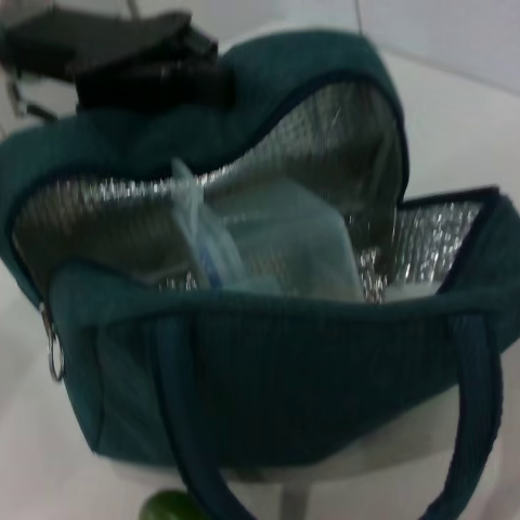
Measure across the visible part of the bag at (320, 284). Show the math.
Actual span ≈ 23.0 cm
Edge pixels: (73, 404), (502, 196)
Span in the image = √((502 - 73)² + (404 - 196)²) = 477 px
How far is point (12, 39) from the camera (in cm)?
35.3
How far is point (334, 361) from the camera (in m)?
0.257
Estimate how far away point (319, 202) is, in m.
0.312
